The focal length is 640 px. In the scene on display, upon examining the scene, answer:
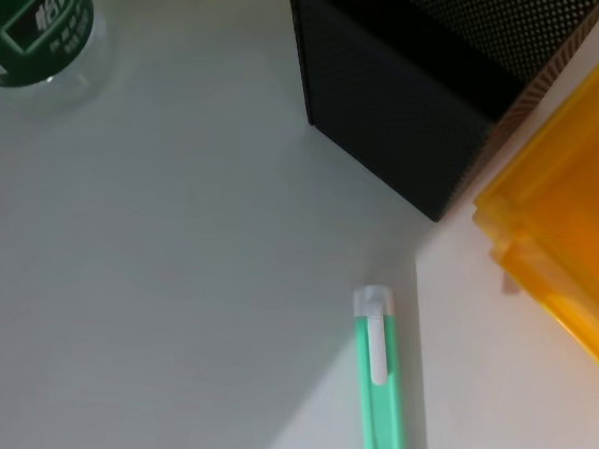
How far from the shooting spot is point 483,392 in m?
0.24

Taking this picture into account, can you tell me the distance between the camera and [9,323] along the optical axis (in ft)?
0.86

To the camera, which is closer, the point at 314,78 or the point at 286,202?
the point at 314,78

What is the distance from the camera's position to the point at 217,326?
25.6cm

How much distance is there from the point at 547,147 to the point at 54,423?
0.21 meters

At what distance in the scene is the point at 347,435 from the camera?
243 millimetres

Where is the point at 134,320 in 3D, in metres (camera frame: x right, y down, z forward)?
(-0.065, 0.038, 0.258)

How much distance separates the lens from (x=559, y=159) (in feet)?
0.74

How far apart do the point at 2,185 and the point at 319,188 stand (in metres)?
0.13

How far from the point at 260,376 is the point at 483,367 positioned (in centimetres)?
8.6

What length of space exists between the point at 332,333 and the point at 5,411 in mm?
128

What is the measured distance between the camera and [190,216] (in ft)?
0.88

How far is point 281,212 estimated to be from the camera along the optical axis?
0.27 m

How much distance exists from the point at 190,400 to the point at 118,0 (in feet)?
0.59

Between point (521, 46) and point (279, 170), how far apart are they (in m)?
0.11

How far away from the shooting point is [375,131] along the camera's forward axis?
8.86 inches

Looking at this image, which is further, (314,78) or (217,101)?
(217,101)

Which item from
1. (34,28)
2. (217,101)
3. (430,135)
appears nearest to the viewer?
(430,135)

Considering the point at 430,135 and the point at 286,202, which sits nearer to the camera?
the point at 430,135

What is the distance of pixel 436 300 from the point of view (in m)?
0.25

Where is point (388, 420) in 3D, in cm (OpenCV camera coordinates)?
(3.3, 7.3, 24.0)

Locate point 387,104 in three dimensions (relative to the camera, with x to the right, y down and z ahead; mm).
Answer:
(27, -37, 197)

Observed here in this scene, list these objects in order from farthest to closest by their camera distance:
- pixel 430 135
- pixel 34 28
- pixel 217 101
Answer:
pixel 217 101 > pixel 34 28 > pixel 430 135
